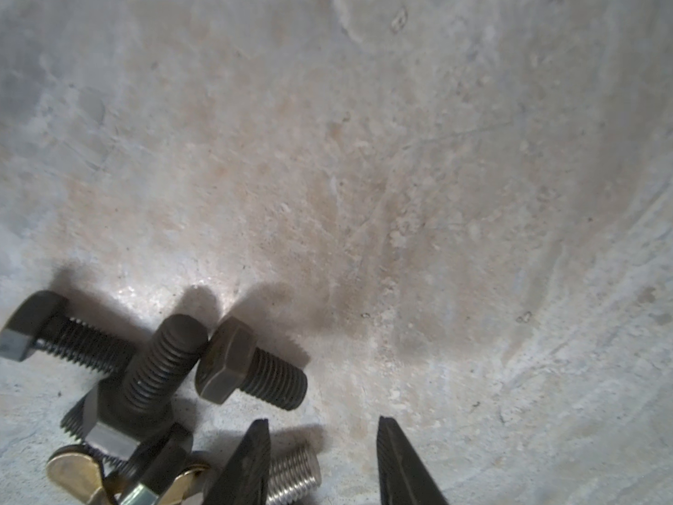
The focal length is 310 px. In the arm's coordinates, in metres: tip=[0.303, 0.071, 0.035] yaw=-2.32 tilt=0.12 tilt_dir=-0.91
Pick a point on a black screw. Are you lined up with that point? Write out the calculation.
Black screw: pixel (249, 369)
Going straight down, the gripper lands at: (317, 383)
Offset right in the picture ≈ -0.021 m
Offset up in the picture ≈ 0.018 m
Picture right, in the arm's axes = (cos(yaw), sin(yaw)) = (cos(-2.32), sin(-2.32)) = (-0.681, -0.732)
Picture up, in the arm's axes = (-sin(yaw), cos(yaw)) = (0.732, -0.681)
Move = offset right × picture right + offset up × picture up = -0.021 × (-0.681, -0.732) + 0.018 × (0.732, -0.681) = (0.027, 0.003) m
Target = tip + move = (0.303, 0.071) + (0.027, 0.003) = (0.330, 0.074) m
Length of the move = √(0.027² + 0.003²) = 0.027 m
Lined up (within 0.02 m)? 0.027 ≥ 0.02, so no
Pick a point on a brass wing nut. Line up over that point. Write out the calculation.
Brass wing nut: pixel (89, 479)
Going straight down, the gripper lands at: (317, 383)
Offset right in the picture ≈ -0.084 m
Offset up in the picture ≈ -0.029 m
Picture right, in the arm's axes = (cos(yaw), sin(yaw)) = (cos(-2.32), sin(-2.32)) = (-0.681, -0.732)
Picture up, in the arm's axes = (-sin(yaw), cos(yaw)) = (0.732, -0.681)
Move = offset right × picture right + offset up × picture up = -0.084 × (-0.681, -0.732) + (-0.029) × (0.732, -0.681) = (0.036, 0.081) m
Target = tip + move = (0.303, 0.071) + (0.036, 0.081) = (0.339, 0.152) m
Length of the move = √(0.036² + 0.081²) = 0.089 m
Lined up before moving (within 0.02 m)? 0.089 ≥ 0.02, so no
